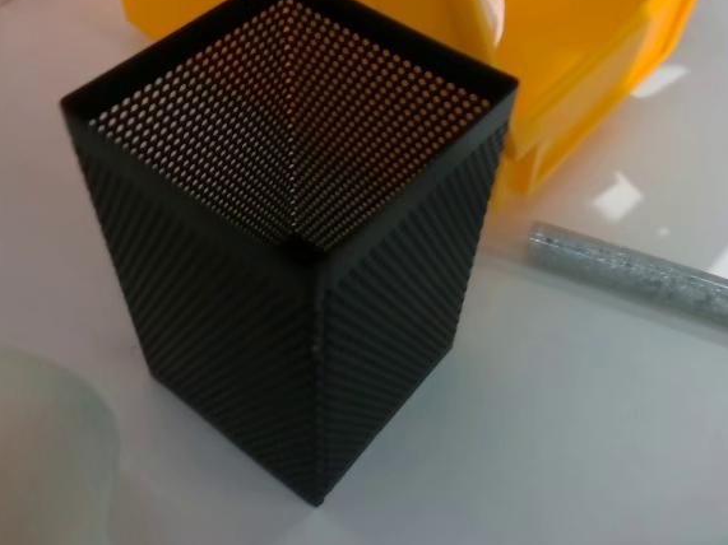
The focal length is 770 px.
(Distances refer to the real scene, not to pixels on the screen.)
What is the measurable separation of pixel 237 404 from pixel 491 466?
0.257ft

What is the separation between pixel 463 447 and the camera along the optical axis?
23.5 cm

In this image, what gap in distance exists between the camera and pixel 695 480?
0.231 meters

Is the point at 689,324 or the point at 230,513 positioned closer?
the point at 230,513

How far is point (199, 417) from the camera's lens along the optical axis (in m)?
0.239

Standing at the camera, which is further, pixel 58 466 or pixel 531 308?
pixel 531 308

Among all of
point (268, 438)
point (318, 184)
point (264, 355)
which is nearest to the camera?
point (264, 355)

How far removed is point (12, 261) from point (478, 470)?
0.176 metres

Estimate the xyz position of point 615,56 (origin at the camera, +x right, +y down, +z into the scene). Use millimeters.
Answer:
(86, -74, 268)

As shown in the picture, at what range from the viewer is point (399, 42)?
0.616ft

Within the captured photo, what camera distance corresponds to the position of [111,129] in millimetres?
177

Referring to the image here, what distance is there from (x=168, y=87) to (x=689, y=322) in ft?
0.609

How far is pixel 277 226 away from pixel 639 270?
0.123m

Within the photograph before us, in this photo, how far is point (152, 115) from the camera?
0.610ft

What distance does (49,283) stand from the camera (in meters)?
0.270

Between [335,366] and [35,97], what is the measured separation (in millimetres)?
229

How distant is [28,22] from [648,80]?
28.4cm

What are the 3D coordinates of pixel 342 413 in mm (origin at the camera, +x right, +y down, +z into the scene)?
(-5, 35, 194)

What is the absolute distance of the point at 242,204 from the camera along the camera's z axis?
236mm

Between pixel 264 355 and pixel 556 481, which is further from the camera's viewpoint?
pixel 556 481

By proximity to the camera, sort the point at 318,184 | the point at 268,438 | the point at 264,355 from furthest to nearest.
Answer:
the point at 318,184
the point at 268,438
the point at 264,355

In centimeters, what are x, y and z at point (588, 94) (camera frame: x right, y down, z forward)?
(7.6, -6.1, 26.6)

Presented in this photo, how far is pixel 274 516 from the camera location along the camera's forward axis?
0.725 feet
